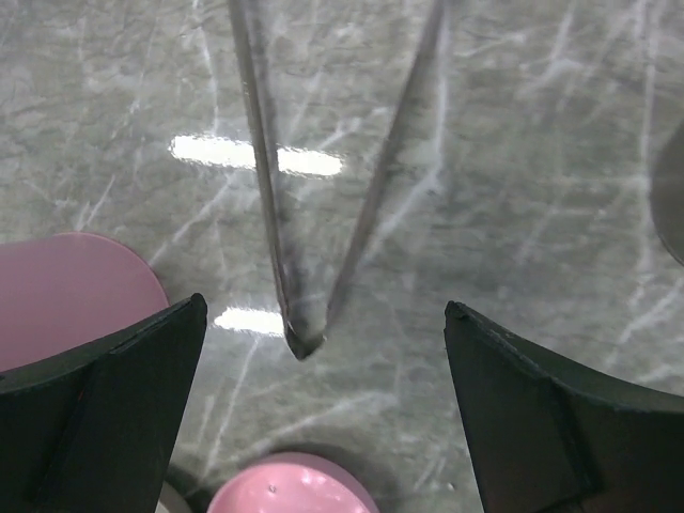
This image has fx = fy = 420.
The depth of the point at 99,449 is 8.6 cm.
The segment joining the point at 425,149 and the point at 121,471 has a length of 19.6 cm.
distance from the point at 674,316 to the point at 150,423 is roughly 27.3 cm
